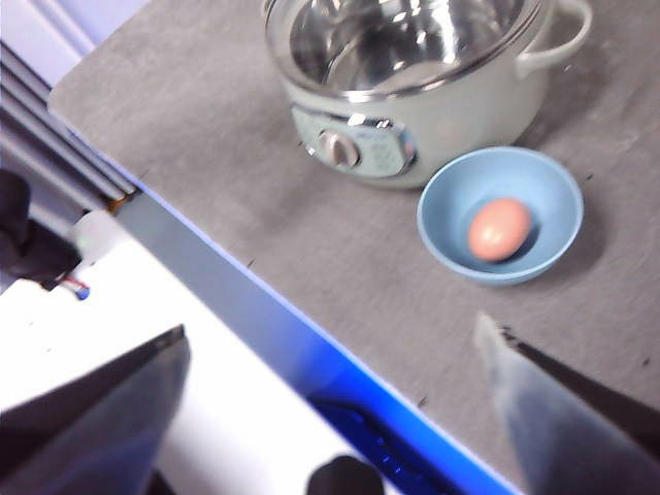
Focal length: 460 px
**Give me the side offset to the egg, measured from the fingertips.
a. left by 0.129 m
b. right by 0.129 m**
b. right by 0.129 m

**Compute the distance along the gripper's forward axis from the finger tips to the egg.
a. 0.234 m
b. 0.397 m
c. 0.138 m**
a. 0.234 m

